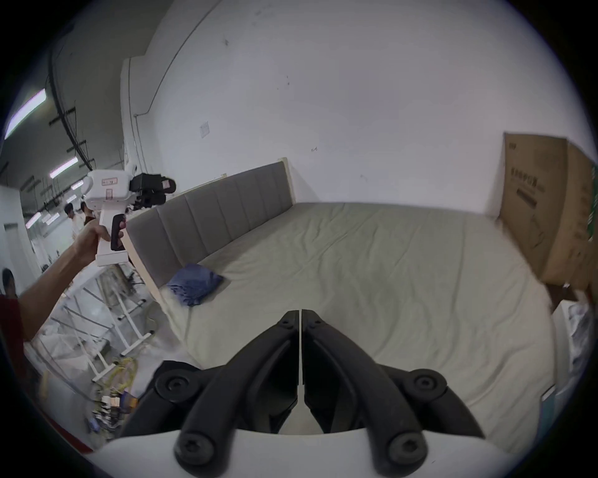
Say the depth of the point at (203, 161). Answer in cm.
201.3 cm

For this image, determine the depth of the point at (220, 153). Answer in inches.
68.5 in

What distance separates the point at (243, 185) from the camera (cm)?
98.7 cm

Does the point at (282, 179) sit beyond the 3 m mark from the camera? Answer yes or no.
No

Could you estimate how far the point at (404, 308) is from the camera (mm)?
379 mm

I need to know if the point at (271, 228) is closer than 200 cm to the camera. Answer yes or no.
Yes

